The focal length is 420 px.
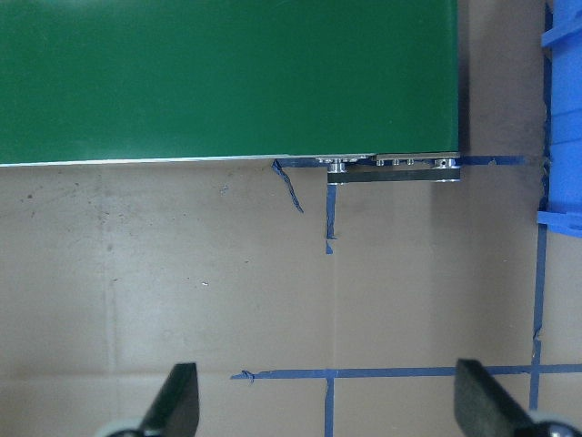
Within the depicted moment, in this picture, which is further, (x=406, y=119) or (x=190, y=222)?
(x=190, y=222)

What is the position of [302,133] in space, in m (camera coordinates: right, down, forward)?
(0.009, -0.080, 0.389)

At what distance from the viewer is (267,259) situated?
1.540ft

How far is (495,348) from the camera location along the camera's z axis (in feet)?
1.587

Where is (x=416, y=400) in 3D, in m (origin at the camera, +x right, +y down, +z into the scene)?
(0.143, 0.209, 0.488)

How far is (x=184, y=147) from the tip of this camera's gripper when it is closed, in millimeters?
282

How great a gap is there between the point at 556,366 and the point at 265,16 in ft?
1.625

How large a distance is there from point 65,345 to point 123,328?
68 millimetres

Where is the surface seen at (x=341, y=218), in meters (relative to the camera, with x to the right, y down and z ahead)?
(0.054, -0.002, 0.466)

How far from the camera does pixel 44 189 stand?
0.458 metres

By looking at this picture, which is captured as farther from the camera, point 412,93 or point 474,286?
point 474,286

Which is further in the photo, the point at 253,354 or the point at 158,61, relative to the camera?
the point at 253,354

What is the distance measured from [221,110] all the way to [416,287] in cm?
28.5

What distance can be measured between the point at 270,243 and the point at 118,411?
262mm

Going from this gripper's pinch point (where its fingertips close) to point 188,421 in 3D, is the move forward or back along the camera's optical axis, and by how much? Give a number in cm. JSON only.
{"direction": "back", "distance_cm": 2.7}

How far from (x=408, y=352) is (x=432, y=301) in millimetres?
65

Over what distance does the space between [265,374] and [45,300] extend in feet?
0.850

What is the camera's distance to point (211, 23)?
38.0 cm

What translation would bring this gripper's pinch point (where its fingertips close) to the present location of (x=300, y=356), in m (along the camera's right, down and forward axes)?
(-0.003, 0.098, 0.320)

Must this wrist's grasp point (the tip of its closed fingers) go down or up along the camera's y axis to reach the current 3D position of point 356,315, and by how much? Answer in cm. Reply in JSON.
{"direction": "down", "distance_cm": 5.0}

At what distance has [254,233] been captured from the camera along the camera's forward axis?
466 mm

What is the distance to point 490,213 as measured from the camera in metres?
0.468

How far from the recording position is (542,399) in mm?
491

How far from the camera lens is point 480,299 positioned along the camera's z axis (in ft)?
1.569

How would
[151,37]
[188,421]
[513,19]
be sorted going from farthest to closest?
[513,19]
[151,37]
[188,421]

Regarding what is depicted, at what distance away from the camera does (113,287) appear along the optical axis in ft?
1.540

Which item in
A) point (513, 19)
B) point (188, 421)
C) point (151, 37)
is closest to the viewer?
point (188, 421)
